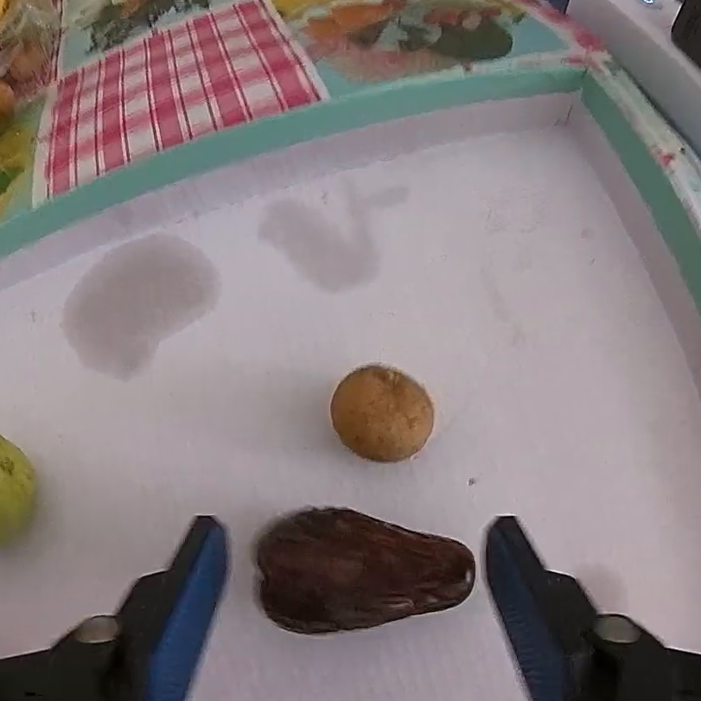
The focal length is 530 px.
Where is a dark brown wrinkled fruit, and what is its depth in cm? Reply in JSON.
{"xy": [366, 581], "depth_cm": 11.5}
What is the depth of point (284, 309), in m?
0.163
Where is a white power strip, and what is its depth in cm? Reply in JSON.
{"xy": [670, 61], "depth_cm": 16.7}
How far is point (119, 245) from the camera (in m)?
0.174
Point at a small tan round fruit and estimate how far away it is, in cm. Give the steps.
Pixel: (381, 413)
Opposite edges: (337, 385), (425, 444)
Span in pixels = √((425 − 337)² + (444 − 385)²) = 106 px
True span ≈ 2.7 cm
Depth = focal length × true span ÷ span in pixels = 530 × 2.7 ÷ 106 = 13.5 cm
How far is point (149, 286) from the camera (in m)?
0.169
